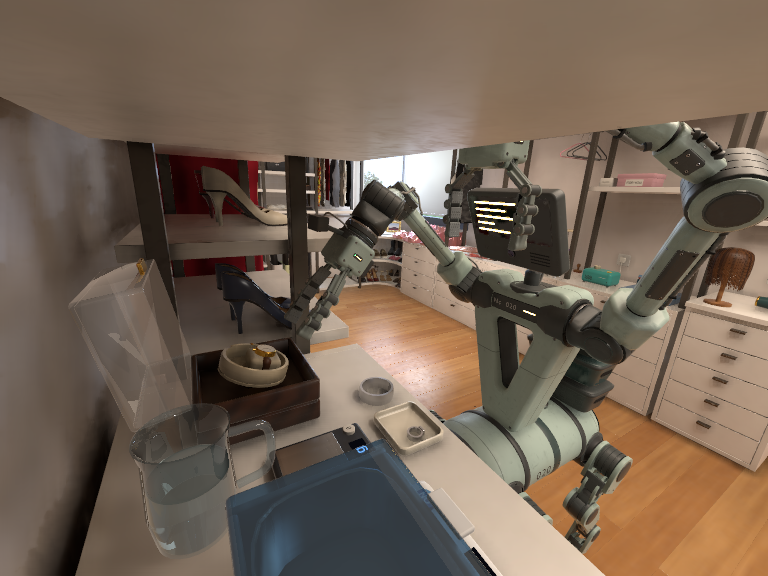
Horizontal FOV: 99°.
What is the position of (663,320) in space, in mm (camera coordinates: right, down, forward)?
(505, 59, 593)

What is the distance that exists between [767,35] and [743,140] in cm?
271.3

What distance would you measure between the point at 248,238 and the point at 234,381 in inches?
12.24

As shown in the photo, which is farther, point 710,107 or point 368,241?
point 368,241

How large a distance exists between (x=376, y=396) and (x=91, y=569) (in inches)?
14.61

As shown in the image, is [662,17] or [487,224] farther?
[487,224]

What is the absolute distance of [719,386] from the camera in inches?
66.81

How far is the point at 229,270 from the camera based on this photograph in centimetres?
76.7

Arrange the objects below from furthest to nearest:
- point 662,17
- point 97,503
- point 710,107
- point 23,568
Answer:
point 97,503 > point 23,568 > point 710,107 > point 662,17

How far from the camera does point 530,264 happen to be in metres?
0.760

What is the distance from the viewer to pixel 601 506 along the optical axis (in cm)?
142.5

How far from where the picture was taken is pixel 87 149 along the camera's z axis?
64.2 cm

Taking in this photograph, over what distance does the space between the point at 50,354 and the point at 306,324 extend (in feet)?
0.976

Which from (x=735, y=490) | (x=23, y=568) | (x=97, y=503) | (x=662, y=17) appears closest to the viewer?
(x=662, y=17)

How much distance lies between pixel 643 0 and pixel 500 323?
89.0cm

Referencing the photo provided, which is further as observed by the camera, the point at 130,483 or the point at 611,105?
the point at 130,483

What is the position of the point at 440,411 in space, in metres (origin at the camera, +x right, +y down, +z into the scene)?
(0.344, 0.753, 2.002)

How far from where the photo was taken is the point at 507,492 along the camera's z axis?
1.344 ft

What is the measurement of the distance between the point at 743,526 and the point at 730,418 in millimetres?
527

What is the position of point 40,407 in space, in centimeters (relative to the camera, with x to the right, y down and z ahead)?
(-36.4, 12.6, 34.8)

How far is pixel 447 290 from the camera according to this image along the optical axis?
3.471 metres

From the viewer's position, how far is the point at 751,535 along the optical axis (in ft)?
4.352

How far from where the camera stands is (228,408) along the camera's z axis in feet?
1.444
